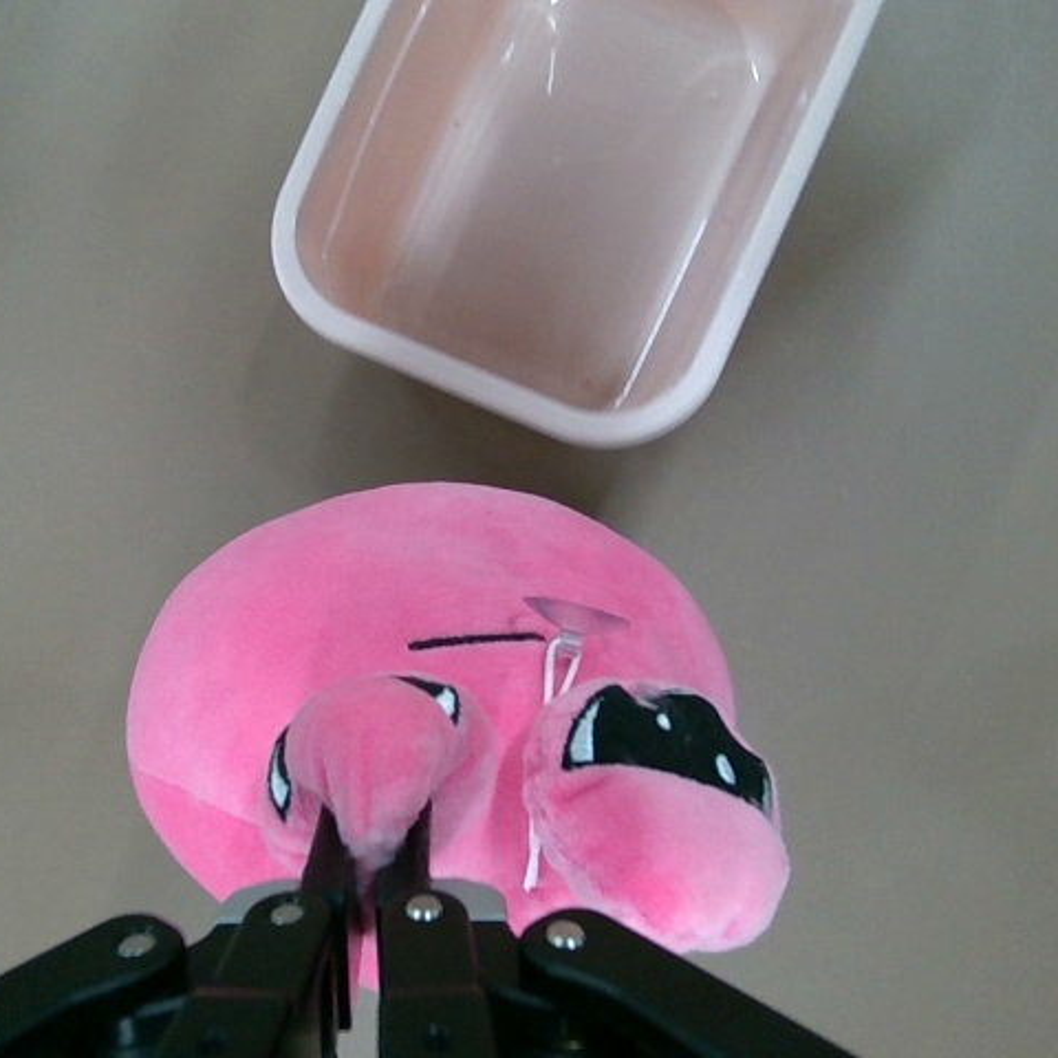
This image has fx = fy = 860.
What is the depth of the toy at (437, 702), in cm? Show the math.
Actual size ≈ 15.2 cm
Edge pixels: (138, 668), (740, 737)
Apparent size = √((740 − 138)² + (737 − 668)²) = 606 px
Depth = focal length × actual size / apparent size = 860 × 15.2 / 606 = 21.6 cm
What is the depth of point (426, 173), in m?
0.566
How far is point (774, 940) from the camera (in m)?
0.517
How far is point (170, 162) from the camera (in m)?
0.591
